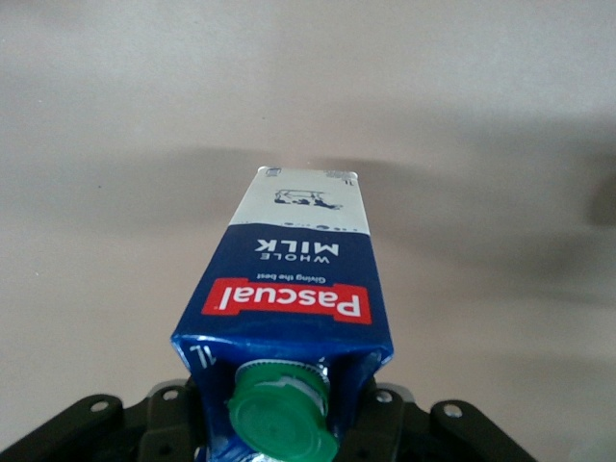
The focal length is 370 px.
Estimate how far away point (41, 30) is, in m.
0.365
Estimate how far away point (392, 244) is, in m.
0.455
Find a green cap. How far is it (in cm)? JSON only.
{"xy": [279, 401], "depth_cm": 10.7}
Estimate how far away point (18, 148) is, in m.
0.410
